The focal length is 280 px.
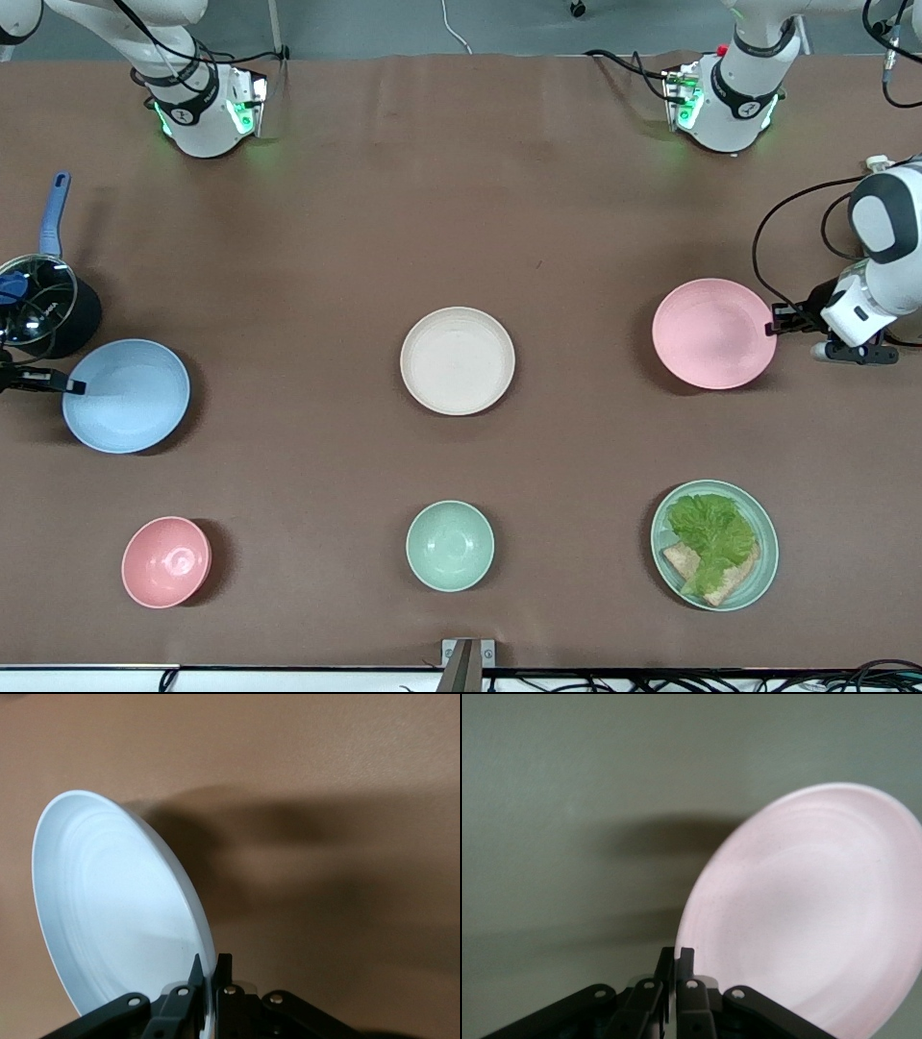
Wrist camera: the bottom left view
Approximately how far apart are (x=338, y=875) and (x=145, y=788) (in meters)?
0.16

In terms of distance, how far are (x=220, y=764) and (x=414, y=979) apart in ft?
0.63

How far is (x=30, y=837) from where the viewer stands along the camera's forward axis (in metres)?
0.31

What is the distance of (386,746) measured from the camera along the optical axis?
153mm

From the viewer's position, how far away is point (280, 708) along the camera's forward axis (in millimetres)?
171

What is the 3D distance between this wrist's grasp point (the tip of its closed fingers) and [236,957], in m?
0.07

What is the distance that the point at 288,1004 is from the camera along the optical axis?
105mm

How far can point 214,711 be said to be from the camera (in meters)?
0.19

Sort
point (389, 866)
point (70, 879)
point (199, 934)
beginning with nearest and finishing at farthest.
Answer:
point (199, 934) < point (389, 866) < point (70, 879)

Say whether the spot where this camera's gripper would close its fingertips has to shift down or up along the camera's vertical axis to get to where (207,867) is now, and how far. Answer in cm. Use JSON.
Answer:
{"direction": "up", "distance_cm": 6.0}

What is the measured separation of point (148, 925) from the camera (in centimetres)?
20.5

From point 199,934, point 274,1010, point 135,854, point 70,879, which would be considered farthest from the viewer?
point 70,879

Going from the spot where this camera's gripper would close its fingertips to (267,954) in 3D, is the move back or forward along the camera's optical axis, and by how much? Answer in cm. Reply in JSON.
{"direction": "forward", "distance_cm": 5.4}

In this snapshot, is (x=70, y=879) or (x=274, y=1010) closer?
(x=274, y=1010)

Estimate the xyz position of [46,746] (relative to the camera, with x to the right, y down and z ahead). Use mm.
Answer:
(-179, -117, 266)

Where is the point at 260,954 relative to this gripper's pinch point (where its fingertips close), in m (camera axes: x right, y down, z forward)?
(0.034, 0.009, 0.057)

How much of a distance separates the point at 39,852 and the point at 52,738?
126 millimetres

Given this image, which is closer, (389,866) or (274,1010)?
(274,1010)

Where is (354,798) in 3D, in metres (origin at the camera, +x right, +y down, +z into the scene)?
(0.073, -0.041, 0.166)

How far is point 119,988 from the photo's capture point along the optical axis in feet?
0.75

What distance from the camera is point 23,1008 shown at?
1.358ft

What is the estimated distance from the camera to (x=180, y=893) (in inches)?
5.26

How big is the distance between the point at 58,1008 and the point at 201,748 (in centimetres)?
38.9

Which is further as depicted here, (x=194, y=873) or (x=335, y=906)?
(x=194, y=873)

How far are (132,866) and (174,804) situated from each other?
0.06 meters

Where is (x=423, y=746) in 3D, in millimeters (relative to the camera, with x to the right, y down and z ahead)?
(101, -64, 146)

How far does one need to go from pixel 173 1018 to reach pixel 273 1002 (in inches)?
1.52
